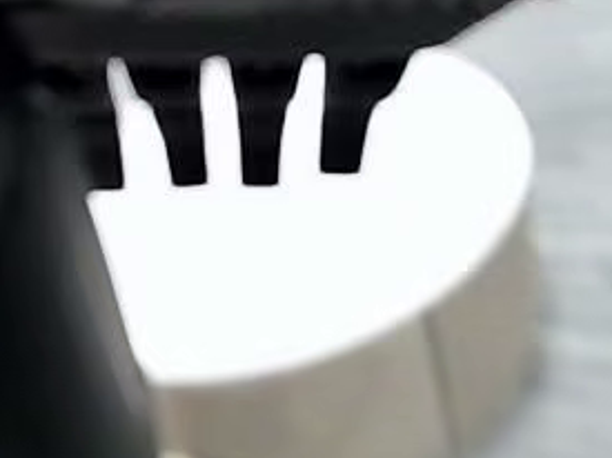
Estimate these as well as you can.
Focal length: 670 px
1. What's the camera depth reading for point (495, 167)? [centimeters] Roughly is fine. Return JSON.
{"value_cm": 70}
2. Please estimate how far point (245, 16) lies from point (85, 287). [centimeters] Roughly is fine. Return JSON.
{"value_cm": 4}
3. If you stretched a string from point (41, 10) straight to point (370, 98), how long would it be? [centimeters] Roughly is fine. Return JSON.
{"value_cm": 7}
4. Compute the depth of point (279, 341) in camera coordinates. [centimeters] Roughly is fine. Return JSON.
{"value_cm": 60}
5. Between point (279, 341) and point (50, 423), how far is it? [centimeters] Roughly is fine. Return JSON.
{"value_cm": 53}
